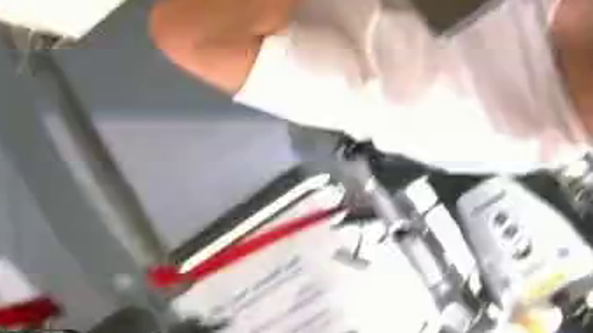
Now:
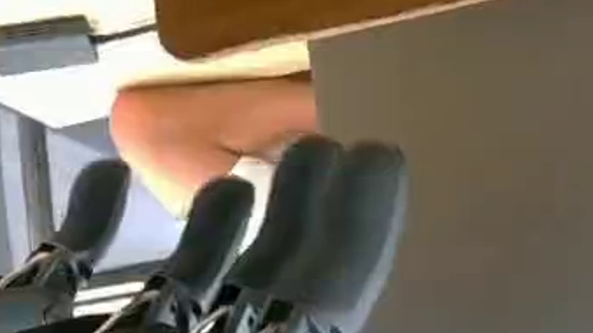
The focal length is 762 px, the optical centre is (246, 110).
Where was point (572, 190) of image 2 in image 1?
out of view
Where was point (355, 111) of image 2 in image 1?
out of view
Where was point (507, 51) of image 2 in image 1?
out of view
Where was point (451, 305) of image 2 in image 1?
out of view
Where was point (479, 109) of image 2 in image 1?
out of view
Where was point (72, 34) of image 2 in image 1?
out of view
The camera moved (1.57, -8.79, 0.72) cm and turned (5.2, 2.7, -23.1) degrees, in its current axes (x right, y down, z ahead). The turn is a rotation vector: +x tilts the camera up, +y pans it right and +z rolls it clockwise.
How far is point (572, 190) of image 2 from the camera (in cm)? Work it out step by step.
Match in image 1: out of view, so can't triangulate
Estimated depth ≈ 30.6 cm
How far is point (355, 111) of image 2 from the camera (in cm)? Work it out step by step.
Match in image 1: out of view, so can't triangulate
Estimated depth ≈ 36.4 cm
